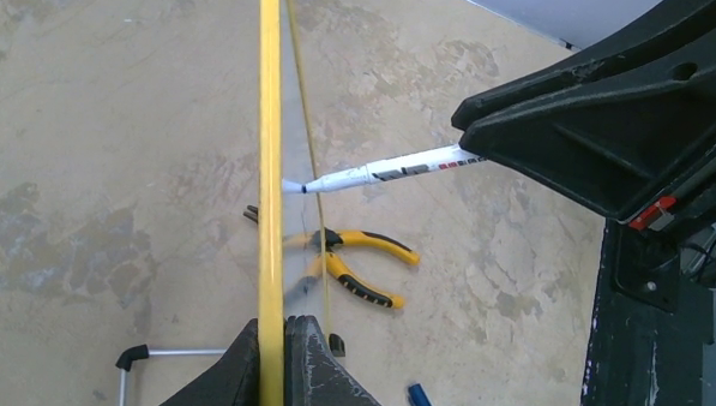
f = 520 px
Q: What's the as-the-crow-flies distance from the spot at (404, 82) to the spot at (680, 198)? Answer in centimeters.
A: Around 41 cm
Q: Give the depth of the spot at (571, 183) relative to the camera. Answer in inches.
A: Around 9 in
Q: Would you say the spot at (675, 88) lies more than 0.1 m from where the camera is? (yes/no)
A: Yes
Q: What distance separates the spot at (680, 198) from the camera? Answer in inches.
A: Around 9 in
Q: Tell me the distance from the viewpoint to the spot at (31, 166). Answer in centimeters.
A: Around 43 cm
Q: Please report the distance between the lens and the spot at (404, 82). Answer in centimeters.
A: Around 60 cm
